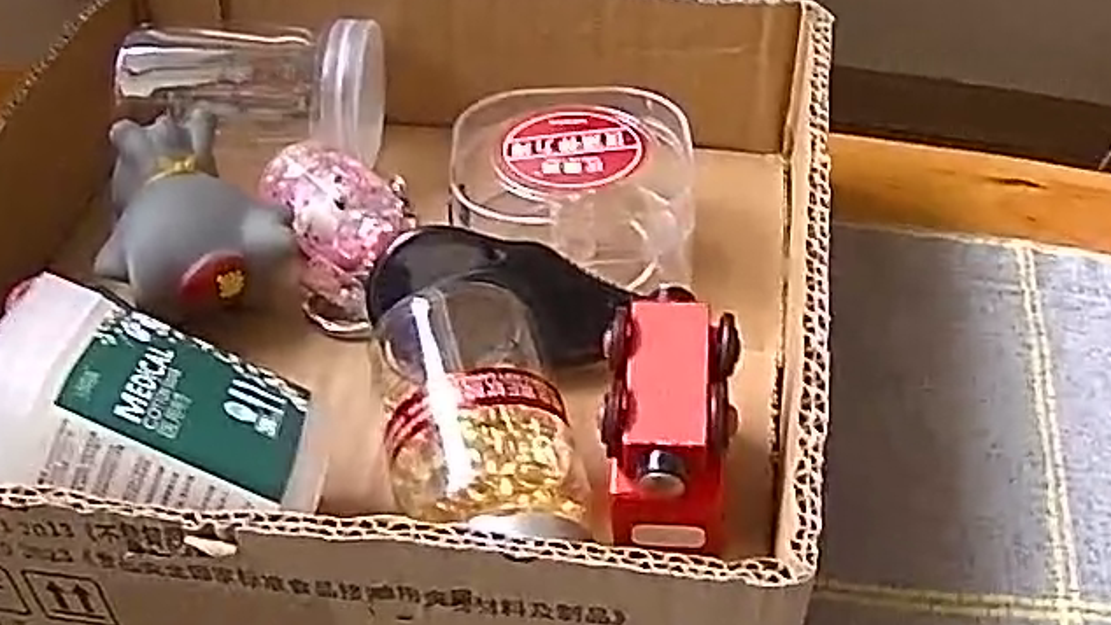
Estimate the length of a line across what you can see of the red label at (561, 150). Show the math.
True span ≈ 4.4 cm
Opposite edges: (500, 150), (647, 150)
Span in pixels = 647 - 500 = 147 px
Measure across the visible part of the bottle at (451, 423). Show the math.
True span ≈ 4.5 cm
Opposite edges: (382, 437), (562, 401)
Span in pixels = √((562 - 382)² + (437 - 401)²) = 184 px
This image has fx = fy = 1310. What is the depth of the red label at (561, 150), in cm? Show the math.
Distance = focal length × true span / span in pixels = 1310 × 4.4 / 147 = 39.2 cm
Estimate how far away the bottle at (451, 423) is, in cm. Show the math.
Distance = focal length × true span / span in pixels = 1310 × 4.5 / 184 = 32.0 cm
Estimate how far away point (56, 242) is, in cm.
40.3
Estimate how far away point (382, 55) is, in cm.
42.6
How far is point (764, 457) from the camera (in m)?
0.354
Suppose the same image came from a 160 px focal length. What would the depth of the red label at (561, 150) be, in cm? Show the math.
Distance = focal length × true span / span in pixels = 160 × 4.4 / 147 = 4.8 cm
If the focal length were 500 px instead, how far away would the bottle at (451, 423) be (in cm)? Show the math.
Distance = focal length × true span / span in pixels = 500 × 4.5 / 184 = 12.2 cm
